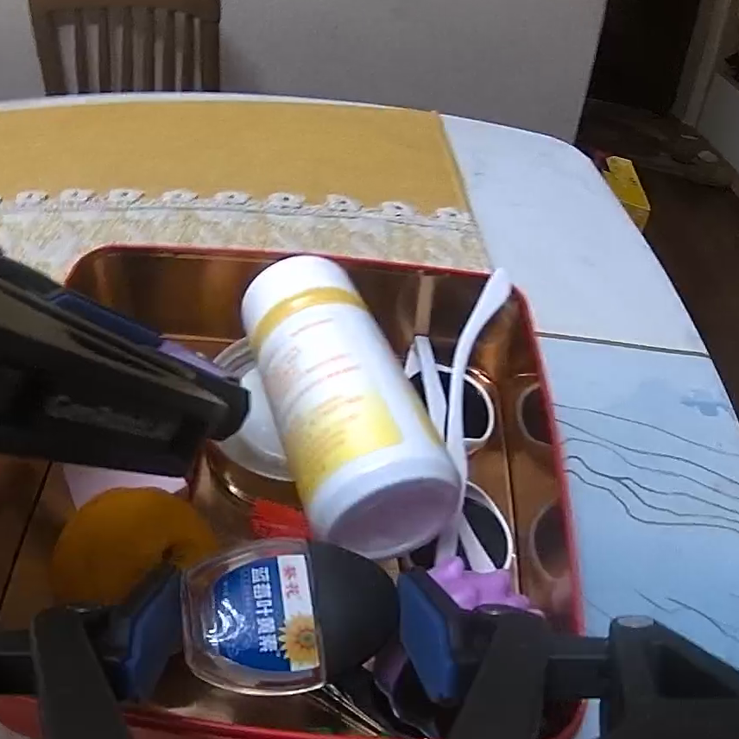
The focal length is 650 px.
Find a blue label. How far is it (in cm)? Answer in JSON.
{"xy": [281, 619], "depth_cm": 13.1}
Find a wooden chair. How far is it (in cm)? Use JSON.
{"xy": [125, 32], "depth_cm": 98.9}
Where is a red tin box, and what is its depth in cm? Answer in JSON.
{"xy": [552, 446], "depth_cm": 19.2}
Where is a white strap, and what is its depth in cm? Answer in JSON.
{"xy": [470, 334], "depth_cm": 21.4}
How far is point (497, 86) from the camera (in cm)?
107.8
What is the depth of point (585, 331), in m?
0.32
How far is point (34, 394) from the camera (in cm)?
9.7
